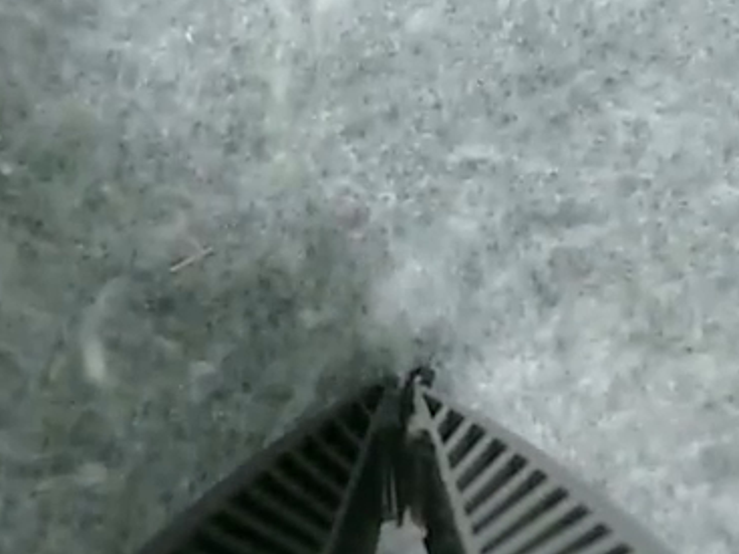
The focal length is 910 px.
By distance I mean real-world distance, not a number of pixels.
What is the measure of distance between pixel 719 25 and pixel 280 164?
67 mm

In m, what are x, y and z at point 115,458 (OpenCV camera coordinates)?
(-0.036, 0.026, 0.134)

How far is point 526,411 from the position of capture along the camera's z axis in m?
0.127

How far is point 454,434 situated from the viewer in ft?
0.377

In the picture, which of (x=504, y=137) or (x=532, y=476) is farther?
(x=504, y=137)

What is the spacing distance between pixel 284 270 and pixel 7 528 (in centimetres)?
5.3

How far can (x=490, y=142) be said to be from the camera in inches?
5.12

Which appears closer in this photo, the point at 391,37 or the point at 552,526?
the point at 552,526

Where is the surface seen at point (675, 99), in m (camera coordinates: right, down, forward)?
(0.044, -0.026, 0.127)

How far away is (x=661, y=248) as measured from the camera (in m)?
0.126

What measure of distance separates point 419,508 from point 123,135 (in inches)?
2.71

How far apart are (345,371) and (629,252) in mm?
44

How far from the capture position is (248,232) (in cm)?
13.4

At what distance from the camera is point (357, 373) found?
13.0 centimetres

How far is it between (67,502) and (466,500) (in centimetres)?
6.3

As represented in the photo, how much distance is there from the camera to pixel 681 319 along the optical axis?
12.5cm

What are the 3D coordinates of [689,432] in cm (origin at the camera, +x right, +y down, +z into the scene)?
(4.5, 2.2, 12.4)

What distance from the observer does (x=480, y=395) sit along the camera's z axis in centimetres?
12.8

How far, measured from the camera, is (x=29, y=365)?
0.449 feet
